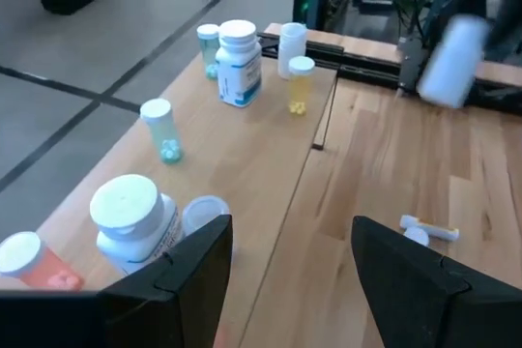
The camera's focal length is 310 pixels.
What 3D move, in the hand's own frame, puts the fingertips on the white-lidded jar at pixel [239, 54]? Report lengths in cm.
4.3 cm to the left, then 6.4 cm up, then 25.5 cm forward.
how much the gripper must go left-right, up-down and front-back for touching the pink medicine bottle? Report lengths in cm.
15.7 cm to the left, then 5.5 cm down, then 5.9 cm forward.
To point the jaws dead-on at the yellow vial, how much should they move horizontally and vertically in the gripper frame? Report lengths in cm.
2.1 cm to the right, then 5.5 cm up.
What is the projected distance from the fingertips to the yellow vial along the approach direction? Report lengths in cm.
24.5 cm.
